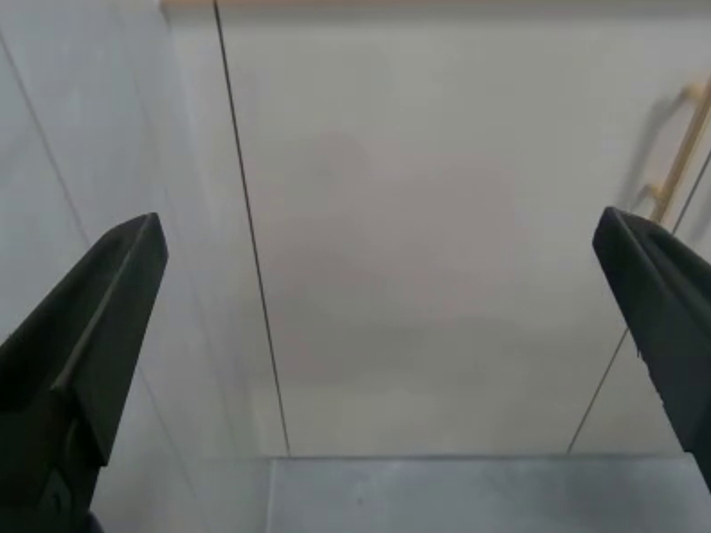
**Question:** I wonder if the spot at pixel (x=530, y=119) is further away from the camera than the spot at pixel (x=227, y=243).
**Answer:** Nope

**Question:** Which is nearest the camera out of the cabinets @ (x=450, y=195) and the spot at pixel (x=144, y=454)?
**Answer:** spot at pixel (x=144, y=454)

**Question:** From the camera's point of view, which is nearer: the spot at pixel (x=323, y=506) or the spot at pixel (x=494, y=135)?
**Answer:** spot at pixel (x=494, y=135)

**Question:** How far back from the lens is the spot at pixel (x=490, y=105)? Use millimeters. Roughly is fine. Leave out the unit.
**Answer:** 431

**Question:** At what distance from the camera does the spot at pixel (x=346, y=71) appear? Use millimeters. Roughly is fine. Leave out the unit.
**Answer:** 405

